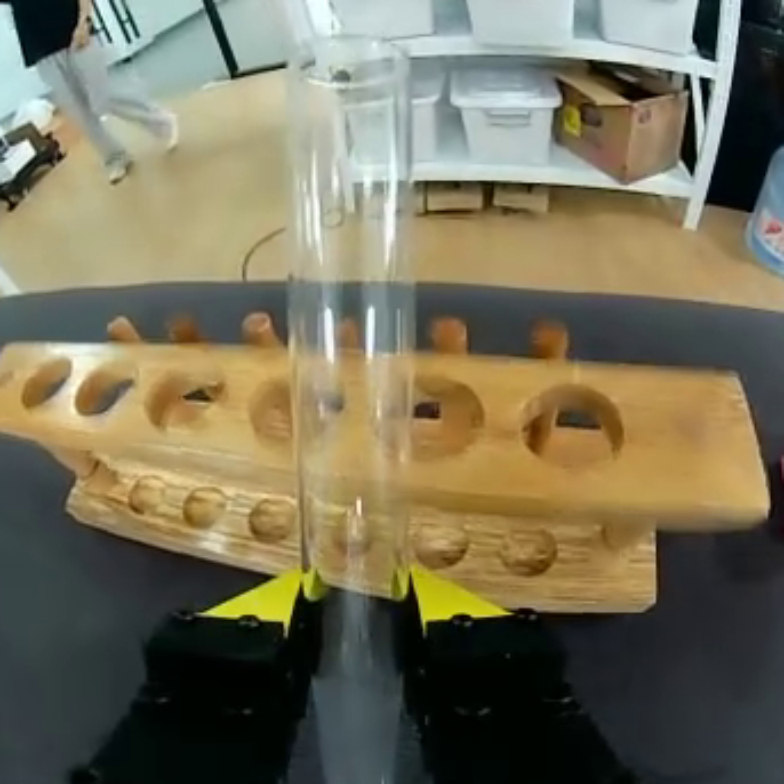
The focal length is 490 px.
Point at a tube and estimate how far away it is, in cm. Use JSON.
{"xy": [350, 286], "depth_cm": 8.7}
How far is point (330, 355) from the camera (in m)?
0.09
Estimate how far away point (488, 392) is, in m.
0.10
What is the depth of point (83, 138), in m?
2.90
